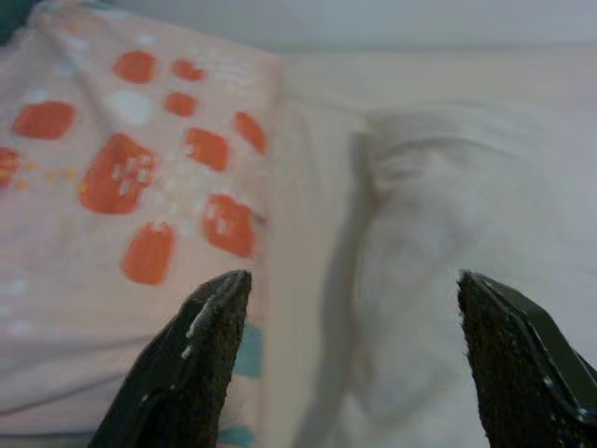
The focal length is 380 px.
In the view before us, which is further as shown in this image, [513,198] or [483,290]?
[513,198]

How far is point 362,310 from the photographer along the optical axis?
338 millimetres

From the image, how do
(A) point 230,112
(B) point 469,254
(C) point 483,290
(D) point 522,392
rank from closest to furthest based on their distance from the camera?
(D) point 522,392 < (C) point 483,290 < (B) point 469,254 < (A) point 230,112

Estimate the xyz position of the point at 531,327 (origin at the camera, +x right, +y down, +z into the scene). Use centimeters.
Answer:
(4.8, 2.1, 8.0)

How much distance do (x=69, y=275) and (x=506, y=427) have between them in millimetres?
312

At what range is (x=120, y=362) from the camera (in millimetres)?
299

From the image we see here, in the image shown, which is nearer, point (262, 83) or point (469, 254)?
point (469, 254)

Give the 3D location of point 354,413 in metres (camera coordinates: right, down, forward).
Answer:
(0.039, 0.138, 0.283)

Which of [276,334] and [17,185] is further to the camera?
[276,334]

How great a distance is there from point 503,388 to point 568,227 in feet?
0.888

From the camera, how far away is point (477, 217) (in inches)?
12.41

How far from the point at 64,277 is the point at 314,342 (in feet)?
0.791

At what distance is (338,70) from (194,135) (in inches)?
19.20

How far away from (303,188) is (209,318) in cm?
47.2

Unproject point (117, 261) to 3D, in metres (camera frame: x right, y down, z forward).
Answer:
(-0.153, 0.030, 0.316)

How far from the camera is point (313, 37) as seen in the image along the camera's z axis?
2.761 feet

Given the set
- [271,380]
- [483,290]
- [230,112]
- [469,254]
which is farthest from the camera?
[230,112]

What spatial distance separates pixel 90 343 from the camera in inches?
11.39

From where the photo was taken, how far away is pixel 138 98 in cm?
42.4

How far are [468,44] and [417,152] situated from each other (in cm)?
62.1

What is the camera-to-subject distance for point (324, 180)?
0.559m

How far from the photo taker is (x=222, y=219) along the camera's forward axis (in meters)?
0.386

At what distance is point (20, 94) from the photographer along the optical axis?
38.3cm
